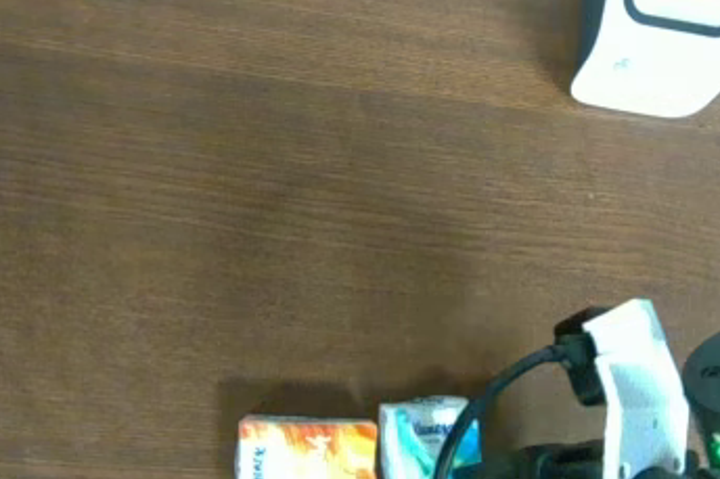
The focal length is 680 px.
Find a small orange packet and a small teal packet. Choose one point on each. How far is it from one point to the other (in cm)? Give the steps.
Small orange packet: pixel (302, 457), depth: about 36.2 cm
Small teal packet: pixel (419, 419), depth: about 37.1 cm
Difference in the image plane: about 6.6 cm
Depth difference = 37.1 - 36.2 = 0.9 cm
Total distance = sqrt(difference in the image plane^2 + depth difference^2) = sqrt(6.6^2 + 0.9^2) = 6.7 cm
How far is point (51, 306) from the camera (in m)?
0.396
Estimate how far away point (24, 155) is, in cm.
41.2
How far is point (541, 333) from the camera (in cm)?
42.0
